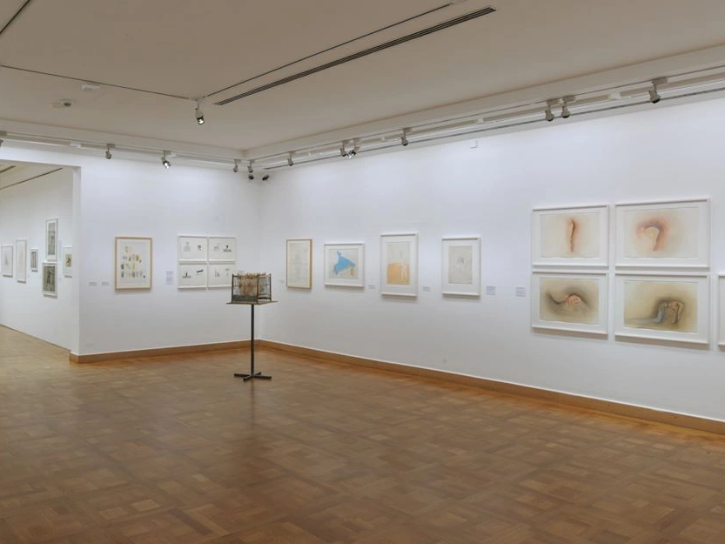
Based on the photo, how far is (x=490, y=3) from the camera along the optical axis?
16.4 feet

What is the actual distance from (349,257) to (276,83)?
4.21 metres

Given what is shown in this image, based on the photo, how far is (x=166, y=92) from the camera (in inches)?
285

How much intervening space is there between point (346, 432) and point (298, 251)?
5.69m

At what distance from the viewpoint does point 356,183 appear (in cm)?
1072

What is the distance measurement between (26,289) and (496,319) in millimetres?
10416

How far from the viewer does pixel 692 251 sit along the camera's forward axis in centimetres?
728

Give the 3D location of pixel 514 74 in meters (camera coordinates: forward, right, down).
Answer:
(7.03, 1.62, -2.18)

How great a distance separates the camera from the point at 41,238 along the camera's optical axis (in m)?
12.0

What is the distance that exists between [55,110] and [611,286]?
24.8ft

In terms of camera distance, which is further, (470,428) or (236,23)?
(470,428)

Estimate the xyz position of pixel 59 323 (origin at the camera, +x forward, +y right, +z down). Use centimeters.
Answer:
(1134, -597, 102)

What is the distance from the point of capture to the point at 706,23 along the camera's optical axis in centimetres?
564

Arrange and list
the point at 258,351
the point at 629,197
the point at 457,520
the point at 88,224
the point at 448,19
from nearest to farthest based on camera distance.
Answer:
the point at 457,520 < the point at 448,19 < the point at 629,197 < the point at 88,224 < the point at 258,351

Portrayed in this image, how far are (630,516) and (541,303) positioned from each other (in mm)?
3923

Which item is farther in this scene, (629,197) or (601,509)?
(629,197)

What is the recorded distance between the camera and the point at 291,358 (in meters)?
11.3

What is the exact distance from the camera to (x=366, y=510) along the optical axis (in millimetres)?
4478

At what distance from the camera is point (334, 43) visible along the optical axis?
5.76 m

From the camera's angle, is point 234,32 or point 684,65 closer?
point 234,32

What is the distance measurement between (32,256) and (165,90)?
7.52m

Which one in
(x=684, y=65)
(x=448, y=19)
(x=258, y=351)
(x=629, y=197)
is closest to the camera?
(x=448, y=19)

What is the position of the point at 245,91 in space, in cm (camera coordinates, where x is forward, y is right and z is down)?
(739, -146, -223)
